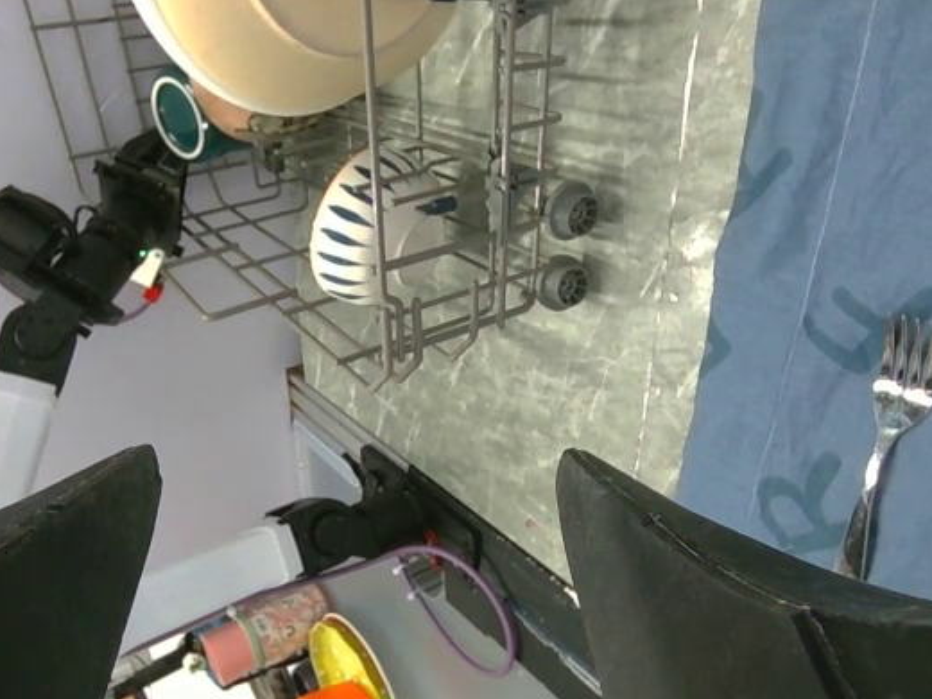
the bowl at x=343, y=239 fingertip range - 286 millimetres.
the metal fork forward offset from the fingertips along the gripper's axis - 119 millimetres.
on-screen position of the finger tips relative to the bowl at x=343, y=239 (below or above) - Below.
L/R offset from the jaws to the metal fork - Right: 235 millimetres.
